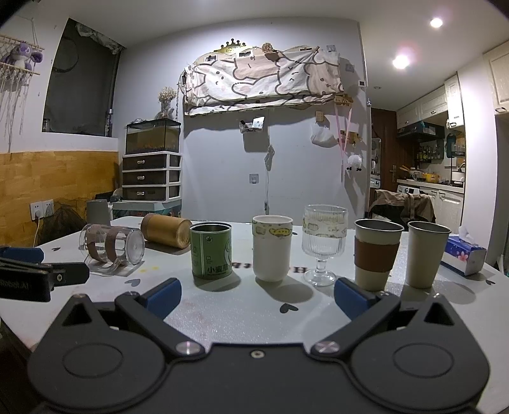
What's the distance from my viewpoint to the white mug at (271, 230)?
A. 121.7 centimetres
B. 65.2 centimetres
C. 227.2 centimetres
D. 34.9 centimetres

D. 34.9 centimetres

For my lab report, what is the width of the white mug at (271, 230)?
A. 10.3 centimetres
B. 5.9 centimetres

B. 5.9 centimetres

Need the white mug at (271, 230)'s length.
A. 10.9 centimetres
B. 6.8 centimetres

A. 10.9 centimetres

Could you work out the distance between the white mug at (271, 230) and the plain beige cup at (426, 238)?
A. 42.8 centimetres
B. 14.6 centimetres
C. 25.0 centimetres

C. 25.0 centimetres

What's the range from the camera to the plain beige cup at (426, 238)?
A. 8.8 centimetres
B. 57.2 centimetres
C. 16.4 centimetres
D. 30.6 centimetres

D. 30.6 centimetres

